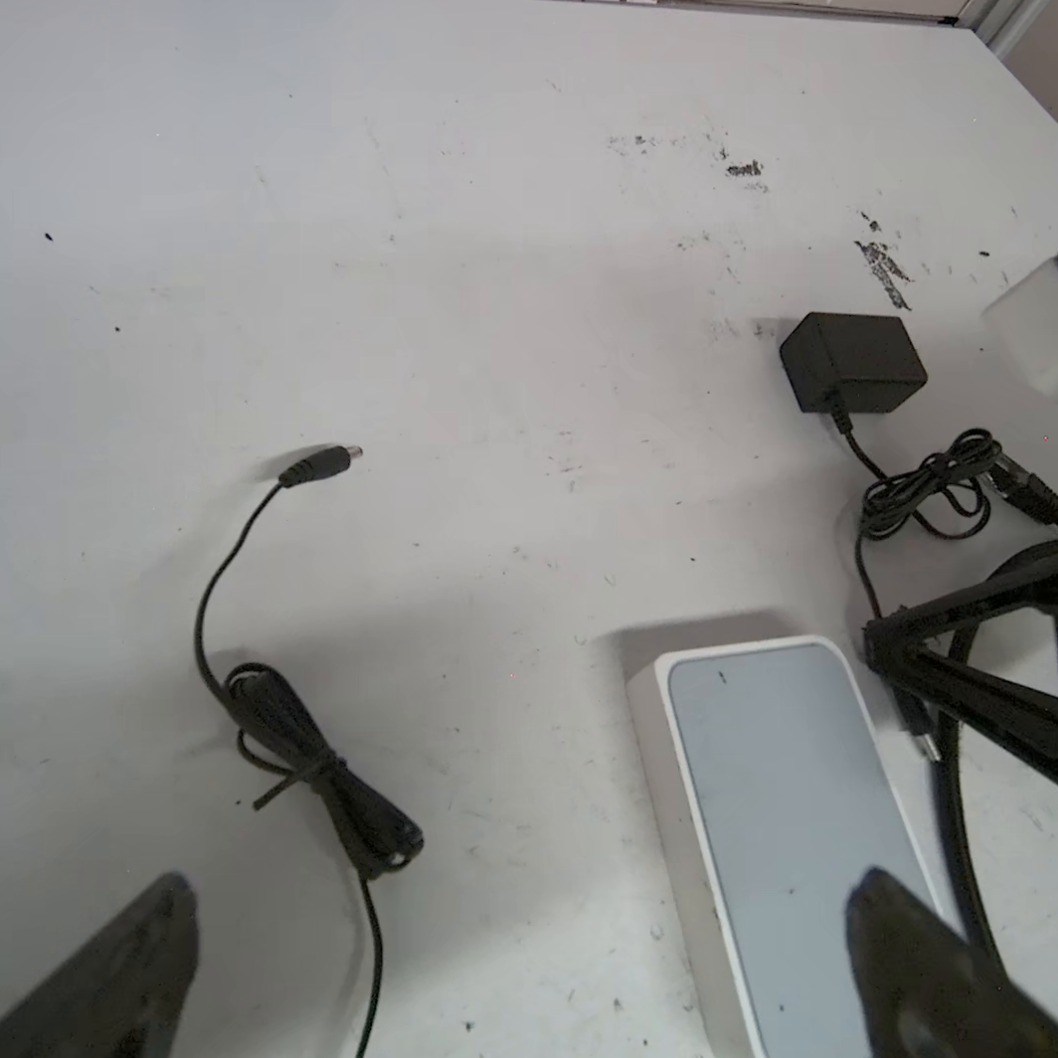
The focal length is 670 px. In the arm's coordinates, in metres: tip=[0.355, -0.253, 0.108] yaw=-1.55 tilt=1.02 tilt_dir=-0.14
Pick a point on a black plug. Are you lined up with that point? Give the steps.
Black plug: at (334, 459)
Where the gripper would land if lowered vertically: (418, 921)
Offset right in the picture ≈ -0.036 m
Offset up in the picture ≈ 0.122 m
Picture right, in the arm's axes = (cos(yaw), sin(yaw)) = (cos(-1.55), sin(-1.55)) = (0.021, -1.000)
Picture up, in the arm's axes = (-sin(yaw), cos(yaw)) = (1.000, 0.021)
Move = offset right × picture right + offset up × picture up = -0.036 × (0.021, -1.000) + 0.122 × (1.000, 0.021) = (0.121, 0.039) m
Goal = tip + move = (0.355, -0.253) + (0.121, 0.039) = (0.476, -0.214) m
Length of the move = √(0.121² + 0.039²) = 0.127 m
Lined up (within 0.02 m)? 0.127 ≥ 0.02, so no
